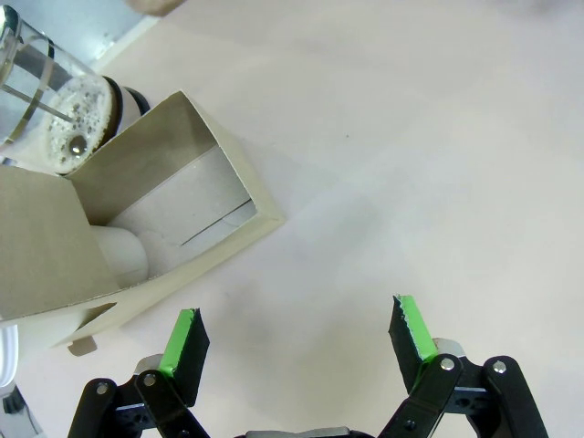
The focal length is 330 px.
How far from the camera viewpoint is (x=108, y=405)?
7.8cm

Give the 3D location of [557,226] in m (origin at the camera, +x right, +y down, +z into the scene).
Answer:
(0.225, 0.002, 0.217)

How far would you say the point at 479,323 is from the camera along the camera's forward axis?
0.721 feet

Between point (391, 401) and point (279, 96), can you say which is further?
point (279, 96)

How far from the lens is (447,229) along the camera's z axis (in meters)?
0.230

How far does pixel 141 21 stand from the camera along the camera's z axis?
0.281m

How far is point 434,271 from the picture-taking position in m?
0.228

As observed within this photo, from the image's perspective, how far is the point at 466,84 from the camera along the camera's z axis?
236 mm

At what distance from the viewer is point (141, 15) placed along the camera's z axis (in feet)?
0.916

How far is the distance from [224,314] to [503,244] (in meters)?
0.226

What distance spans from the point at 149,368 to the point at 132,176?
0.166 meters

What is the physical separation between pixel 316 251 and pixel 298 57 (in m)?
0.161

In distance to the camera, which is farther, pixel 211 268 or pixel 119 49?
pixel 119 49

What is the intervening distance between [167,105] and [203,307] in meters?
0.152

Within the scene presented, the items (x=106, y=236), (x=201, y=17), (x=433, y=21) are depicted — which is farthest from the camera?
(x=201, y=17)

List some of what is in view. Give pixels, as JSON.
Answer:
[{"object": "drink", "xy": [75, 117]}, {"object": "glass jar", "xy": [36, 82]}]

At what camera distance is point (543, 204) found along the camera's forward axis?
0.722 ft

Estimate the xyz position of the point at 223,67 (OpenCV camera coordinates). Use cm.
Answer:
(-6.0, -13.6, 26.3)
